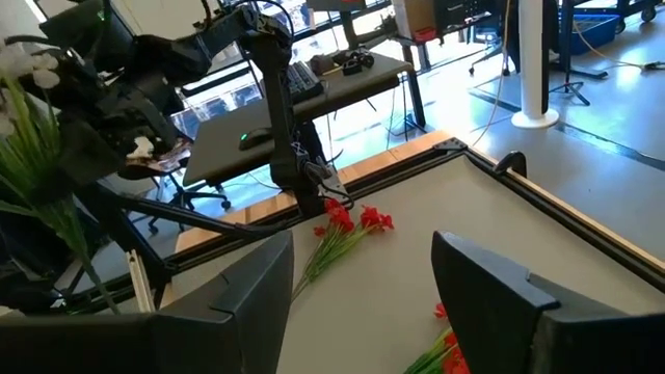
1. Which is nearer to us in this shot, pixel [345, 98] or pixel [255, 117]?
Pixel [345, 98].
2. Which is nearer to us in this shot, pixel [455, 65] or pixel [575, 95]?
Pixel [575, 95].
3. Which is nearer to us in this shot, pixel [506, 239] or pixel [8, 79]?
Pixel [8, 79].
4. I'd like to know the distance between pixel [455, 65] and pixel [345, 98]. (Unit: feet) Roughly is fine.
About 10 ft.
